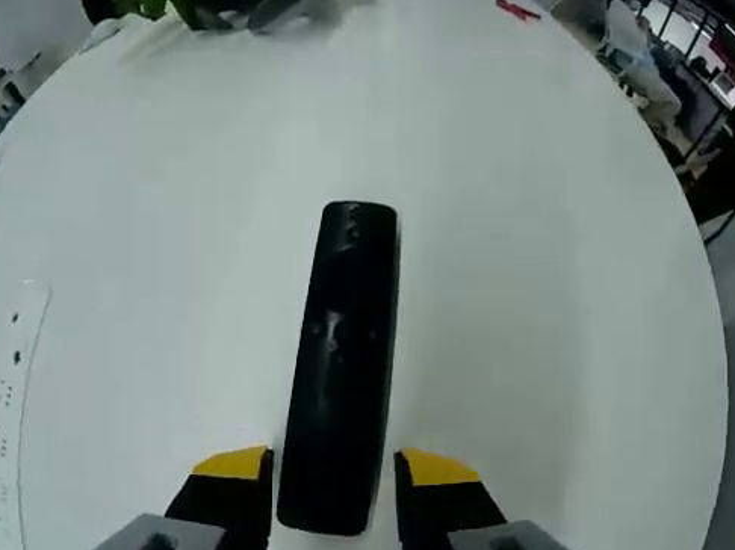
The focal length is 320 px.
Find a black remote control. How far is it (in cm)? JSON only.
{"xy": [342, 361], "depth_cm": 12.7}
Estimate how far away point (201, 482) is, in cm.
7.3
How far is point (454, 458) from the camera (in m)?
0.126
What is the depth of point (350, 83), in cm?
22.6
